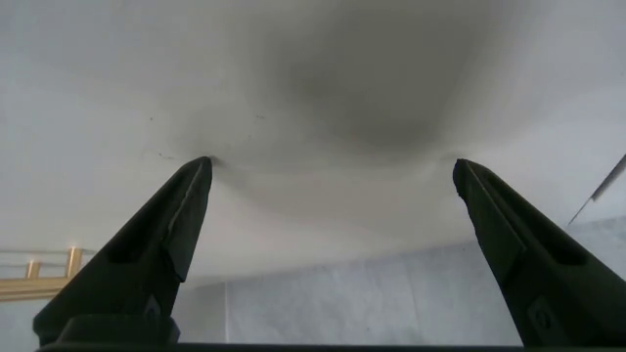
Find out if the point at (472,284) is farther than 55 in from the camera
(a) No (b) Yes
a
